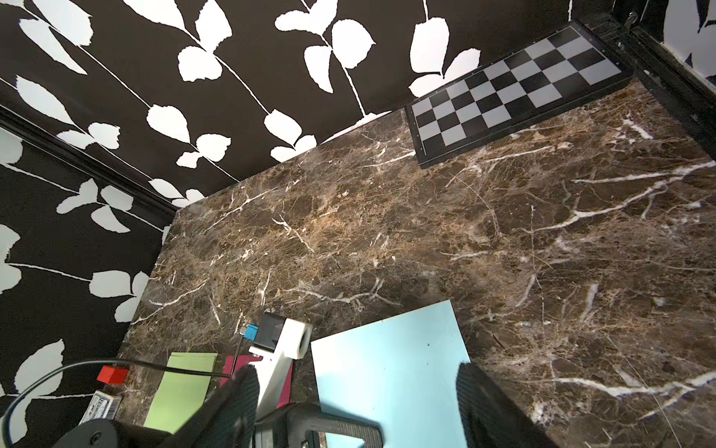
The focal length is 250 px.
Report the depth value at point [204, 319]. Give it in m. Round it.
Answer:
Close to 0.53 m.
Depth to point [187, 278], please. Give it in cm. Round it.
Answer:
The depth is 63 cm.
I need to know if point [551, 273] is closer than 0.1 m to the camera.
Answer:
No
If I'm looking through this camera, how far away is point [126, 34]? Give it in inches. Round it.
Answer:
Close to 18 in.
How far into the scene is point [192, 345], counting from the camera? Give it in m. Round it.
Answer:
Roughly 0.51 m from the viewpoint.
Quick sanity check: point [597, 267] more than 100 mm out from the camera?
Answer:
Yes
